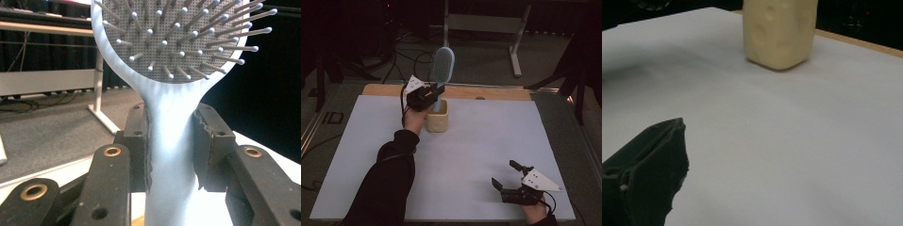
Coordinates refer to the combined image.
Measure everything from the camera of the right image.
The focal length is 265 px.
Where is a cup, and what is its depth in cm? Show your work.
Position in the image: (781, 22)
Endpoints: (743, 21), (816, 21)
Size in the image = 816 − 743 = 73 px
True size ≈ 9.9 cm
Distance = focal length × true size ÷ size in the image = 265 × 9.9 ÷ 73 = 35.9 cm
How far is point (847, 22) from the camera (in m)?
1.888
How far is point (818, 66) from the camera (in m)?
0.389
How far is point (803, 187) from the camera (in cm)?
20.1
